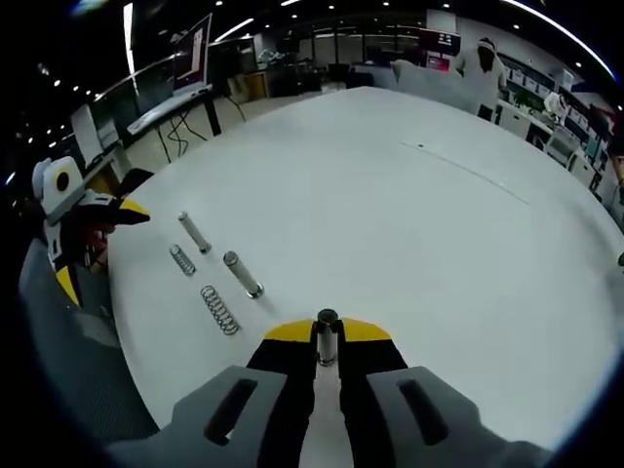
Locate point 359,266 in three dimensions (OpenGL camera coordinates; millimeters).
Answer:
(38, -34, -194)

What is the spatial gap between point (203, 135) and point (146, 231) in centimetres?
281.3

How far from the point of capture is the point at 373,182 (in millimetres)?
284

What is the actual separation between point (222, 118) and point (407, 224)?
400.9 centimetres

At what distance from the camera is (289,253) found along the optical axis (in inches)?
8.33

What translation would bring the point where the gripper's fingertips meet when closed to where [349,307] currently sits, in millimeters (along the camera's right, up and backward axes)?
(22, -4, -42)

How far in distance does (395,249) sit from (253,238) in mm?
158

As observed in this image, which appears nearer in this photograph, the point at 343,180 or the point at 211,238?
the point at 211,238

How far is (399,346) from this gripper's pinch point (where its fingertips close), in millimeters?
68

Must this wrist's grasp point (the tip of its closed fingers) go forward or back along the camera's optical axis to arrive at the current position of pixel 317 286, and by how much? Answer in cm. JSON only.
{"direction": "forward", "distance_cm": 5.8}

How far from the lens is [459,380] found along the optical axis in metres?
0.105

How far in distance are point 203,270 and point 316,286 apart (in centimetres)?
12.9

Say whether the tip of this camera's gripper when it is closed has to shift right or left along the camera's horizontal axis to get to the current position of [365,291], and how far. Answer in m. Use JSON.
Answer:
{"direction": "right", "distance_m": 0.037}

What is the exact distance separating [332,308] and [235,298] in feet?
0.303

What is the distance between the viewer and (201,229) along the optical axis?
248 millimetres

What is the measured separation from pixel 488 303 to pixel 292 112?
66.9 cm

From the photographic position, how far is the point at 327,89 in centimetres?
381.1

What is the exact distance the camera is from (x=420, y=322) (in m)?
0.149

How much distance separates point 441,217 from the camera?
0.228 metres

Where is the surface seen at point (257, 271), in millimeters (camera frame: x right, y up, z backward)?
(-62, -41, -199)

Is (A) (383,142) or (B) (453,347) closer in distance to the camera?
(B) (453,347)

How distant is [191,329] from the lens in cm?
15.6

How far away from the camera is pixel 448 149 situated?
36.0 cm

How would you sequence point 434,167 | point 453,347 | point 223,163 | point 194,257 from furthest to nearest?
point 223,163 > point 434,167 > point 194,257 > point 453,347

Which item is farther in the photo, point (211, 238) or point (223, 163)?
point (223, 163)

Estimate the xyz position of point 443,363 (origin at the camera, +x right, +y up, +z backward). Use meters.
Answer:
(0.101, -0.108, -0.120)

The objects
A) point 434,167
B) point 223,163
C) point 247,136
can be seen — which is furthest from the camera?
point 247,136
